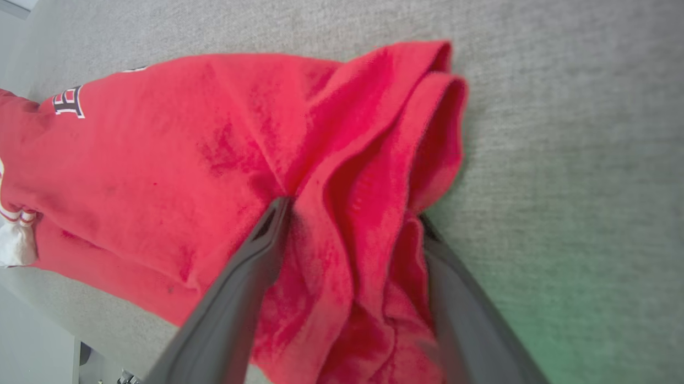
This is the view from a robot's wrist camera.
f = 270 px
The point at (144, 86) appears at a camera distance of 5.1 inches.
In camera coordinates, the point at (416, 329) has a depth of 3.2 inches.
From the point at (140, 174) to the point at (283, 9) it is 4.3 inches.
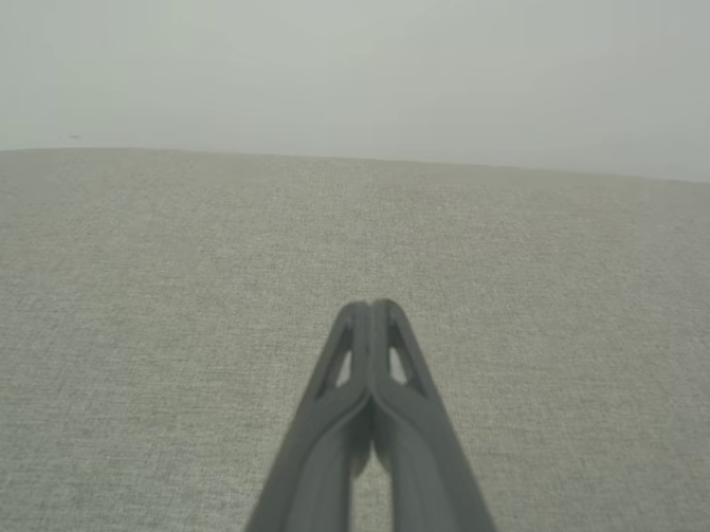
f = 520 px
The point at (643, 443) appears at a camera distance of 8.5 inches.
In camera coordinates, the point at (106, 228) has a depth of 13.9 inches.
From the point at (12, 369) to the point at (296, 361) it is 5.2 inches.
